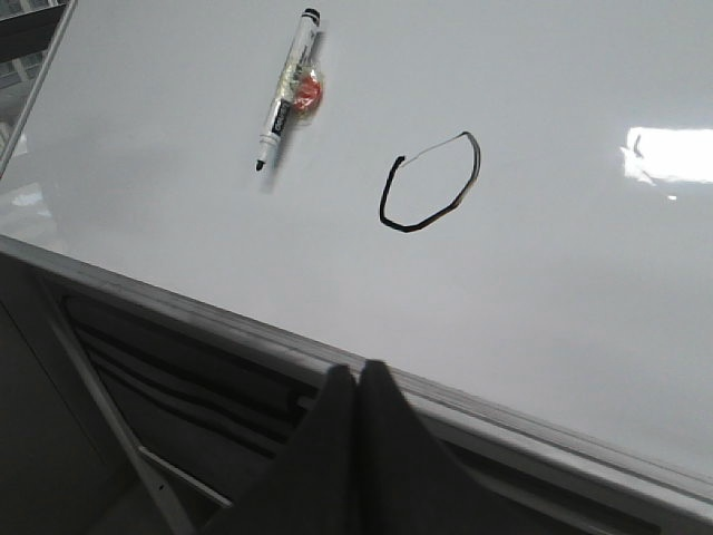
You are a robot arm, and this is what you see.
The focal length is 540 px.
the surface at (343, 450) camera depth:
0.080 meters
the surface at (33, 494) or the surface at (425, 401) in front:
The surface at (425, 401)
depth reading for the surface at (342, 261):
0.377 meters
